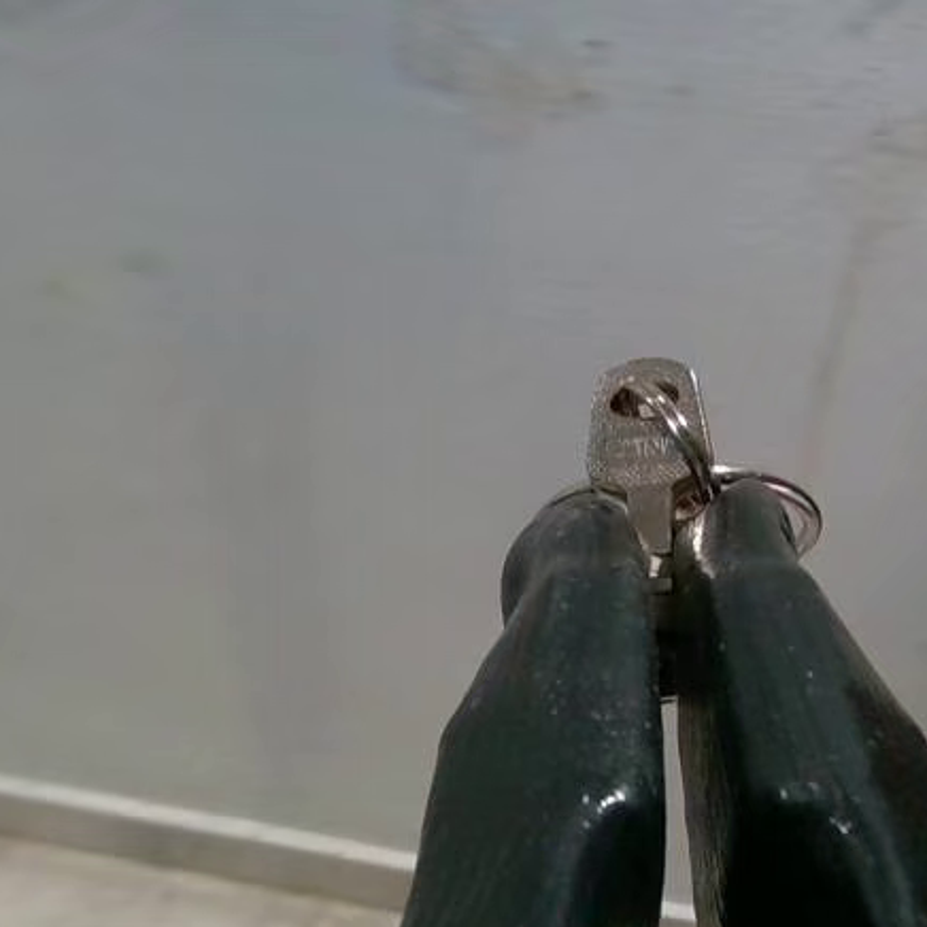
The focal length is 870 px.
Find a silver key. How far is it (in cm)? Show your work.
Location: (649, 451)
Edges: (587, 463), (712, 453)
Size in pixels = sqrt((712 - 587)**2 + (463 - 453)**2) = 125 px
Real size ~ 1.4 cm
Distance from the camera = focal length * real size / size in pixels = 870 * 1.4 / 125 = 9.7 cm
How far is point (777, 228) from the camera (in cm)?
52.7
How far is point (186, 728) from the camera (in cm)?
84.3
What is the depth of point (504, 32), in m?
0.497
